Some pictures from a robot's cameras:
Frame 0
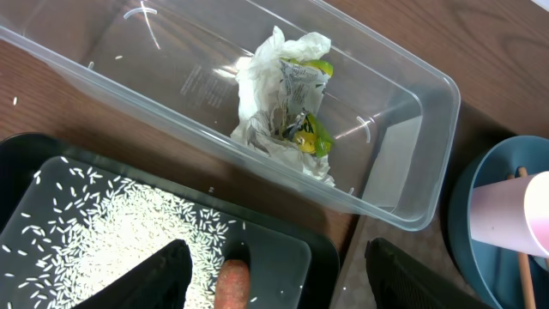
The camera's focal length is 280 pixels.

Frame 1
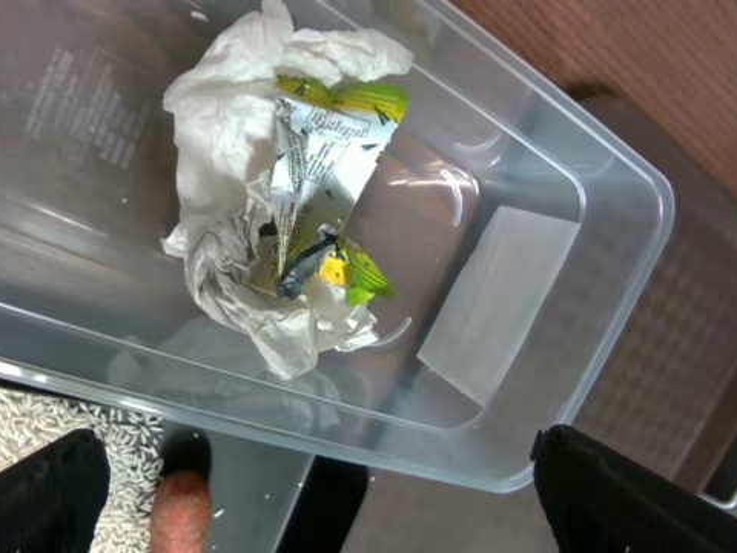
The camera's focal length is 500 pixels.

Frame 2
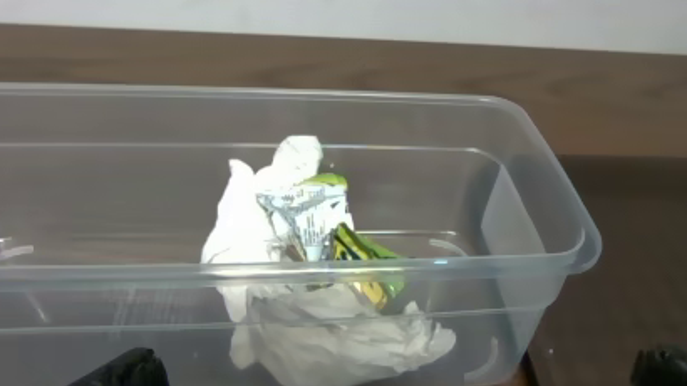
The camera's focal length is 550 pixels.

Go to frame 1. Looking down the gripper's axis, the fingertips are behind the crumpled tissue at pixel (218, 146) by 11.6 cm.
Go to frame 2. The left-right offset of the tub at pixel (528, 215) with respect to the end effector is 6.7 cm to the right.
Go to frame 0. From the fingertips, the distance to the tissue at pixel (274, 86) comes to 17.4 cm.
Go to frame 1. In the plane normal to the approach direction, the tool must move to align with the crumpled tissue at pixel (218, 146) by 3.6 cm to the left and 3.4 cm up.
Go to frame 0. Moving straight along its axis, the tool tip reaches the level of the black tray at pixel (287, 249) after 12.6 cm.
